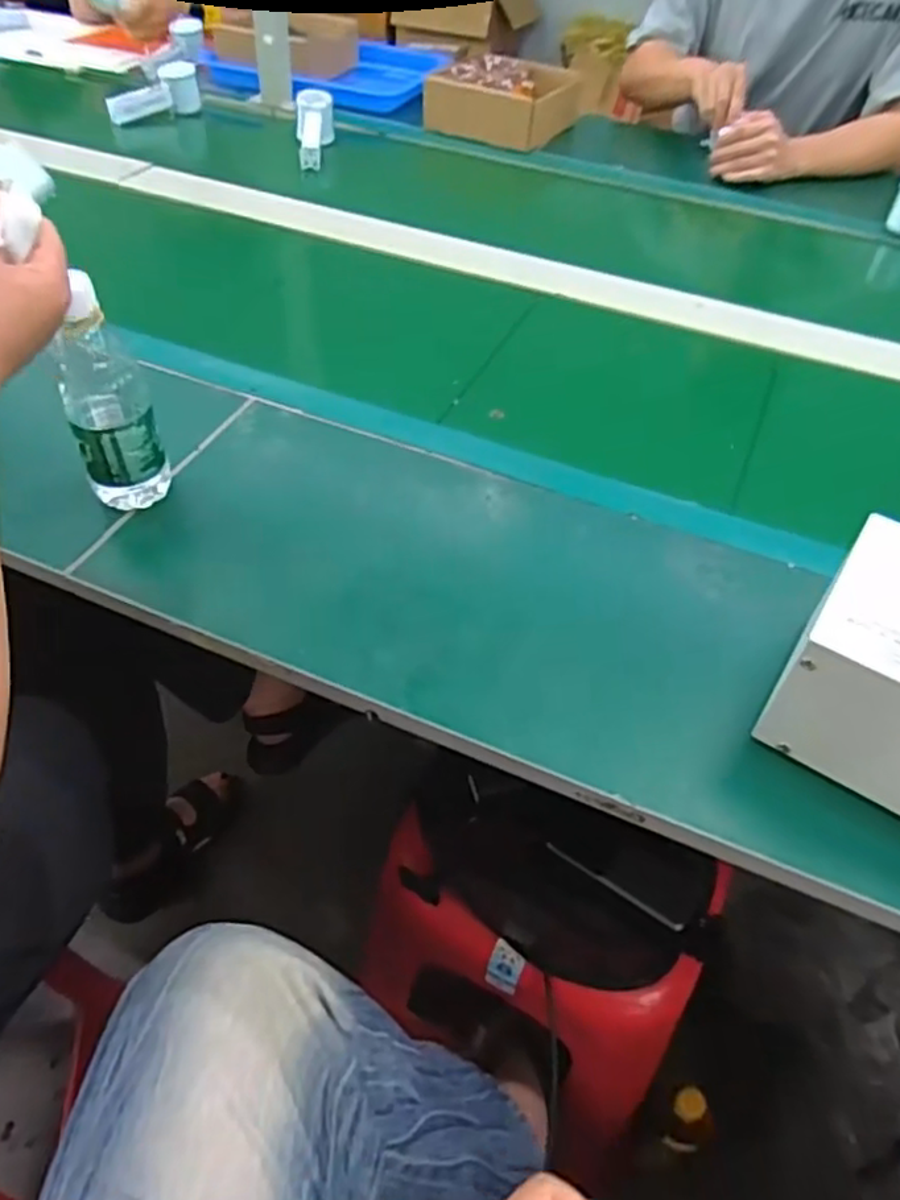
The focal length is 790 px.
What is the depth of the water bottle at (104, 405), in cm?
58.8
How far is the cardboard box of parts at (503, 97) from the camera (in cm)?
129.1
